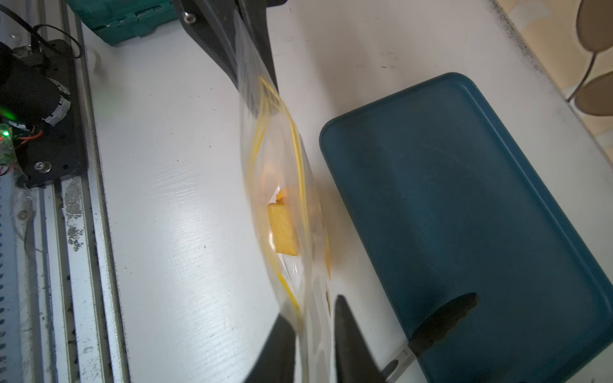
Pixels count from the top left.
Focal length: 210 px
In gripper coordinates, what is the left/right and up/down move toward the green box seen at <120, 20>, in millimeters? left 273, up 150
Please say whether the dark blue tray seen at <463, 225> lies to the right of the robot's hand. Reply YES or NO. YES
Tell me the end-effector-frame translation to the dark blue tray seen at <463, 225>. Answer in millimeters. right 199, down 80, forward 173
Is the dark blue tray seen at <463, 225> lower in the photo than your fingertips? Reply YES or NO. NO
